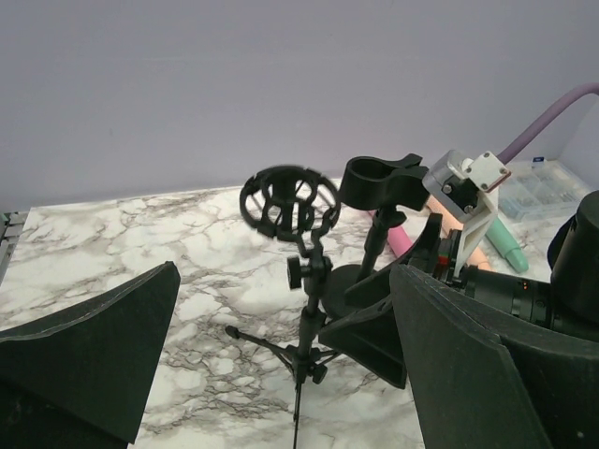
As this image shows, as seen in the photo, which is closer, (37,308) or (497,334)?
(497,334)

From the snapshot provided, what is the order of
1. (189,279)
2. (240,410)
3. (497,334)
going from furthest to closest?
1. (189,279)
2. (240,410)
3. (497,334)

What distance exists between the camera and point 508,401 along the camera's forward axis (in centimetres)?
6.7

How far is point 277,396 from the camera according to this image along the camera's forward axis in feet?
1.426

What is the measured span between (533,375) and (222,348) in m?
0.455

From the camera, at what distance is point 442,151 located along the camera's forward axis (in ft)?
2.571

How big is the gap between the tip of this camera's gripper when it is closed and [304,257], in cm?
15.1

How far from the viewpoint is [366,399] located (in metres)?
0.441

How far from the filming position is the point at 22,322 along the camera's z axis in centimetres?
47.2

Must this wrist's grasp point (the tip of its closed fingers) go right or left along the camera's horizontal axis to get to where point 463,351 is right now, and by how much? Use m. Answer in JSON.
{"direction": "right", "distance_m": 0.044}

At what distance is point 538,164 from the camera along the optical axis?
802 mm

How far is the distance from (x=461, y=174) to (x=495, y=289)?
86 millimetres

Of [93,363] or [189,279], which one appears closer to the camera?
[93,363]

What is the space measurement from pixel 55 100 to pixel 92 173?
0.131 m

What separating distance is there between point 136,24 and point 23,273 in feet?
1.263

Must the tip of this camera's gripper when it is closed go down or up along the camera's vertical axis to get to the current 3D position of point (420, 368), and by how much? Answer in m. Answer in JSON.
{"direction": "down", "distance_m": 0.025}

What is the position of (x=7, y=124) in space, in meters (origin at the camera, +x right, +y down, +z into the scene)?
(-0.430, -0.152, 0.531)

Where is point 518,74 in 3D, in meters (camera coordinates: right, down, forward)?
(0.412, -0.295, 0.691)

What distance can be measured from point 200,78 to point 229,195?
0.702 feet

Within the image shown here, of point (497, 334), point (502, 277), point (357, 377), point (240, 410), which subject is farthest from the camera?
point (357, 377)

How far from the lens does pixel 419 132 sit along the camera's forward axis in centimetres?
73.0

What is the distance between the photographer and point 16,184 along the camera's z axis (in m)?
0.596

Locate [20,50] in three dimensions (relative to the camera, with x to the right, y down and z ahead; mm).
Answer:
(-366, -233, 472)

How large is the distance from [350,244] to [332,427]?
0.292 metres

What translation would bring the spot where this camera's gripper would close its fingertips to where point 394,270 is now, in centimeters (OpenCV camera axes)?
(4.3, -0.2, -0.3)

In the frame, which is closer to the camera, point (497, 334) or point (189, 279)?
point (497, 334)

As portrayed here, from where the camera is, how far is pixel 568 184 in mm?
787
